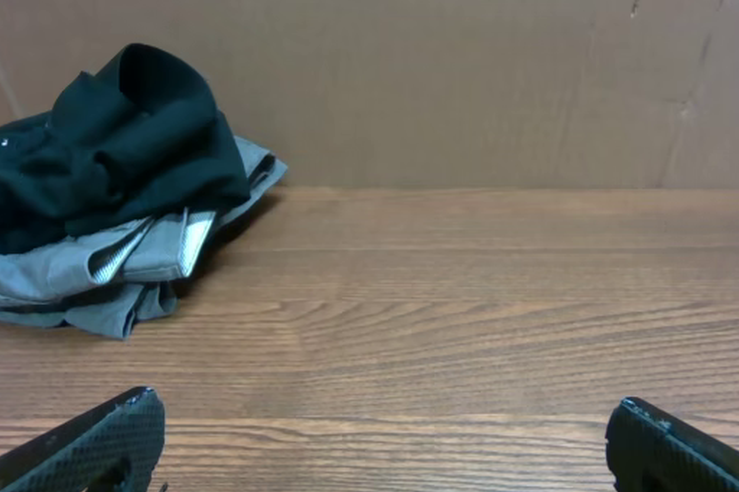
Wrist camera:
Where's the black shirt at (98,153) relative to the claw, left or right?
left

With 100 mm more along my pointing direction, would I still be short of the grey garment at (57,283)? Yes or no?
yes

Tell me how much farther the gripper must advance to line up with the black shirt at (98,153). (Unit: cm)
about 28 cm

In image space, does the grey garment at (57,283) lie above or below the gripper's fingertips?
above

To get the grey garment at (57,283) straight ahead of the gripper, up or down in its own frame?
down

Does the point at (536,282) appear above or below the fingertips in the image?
above

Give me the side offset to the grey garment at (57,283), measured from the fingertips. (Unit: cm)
24 cm to the left

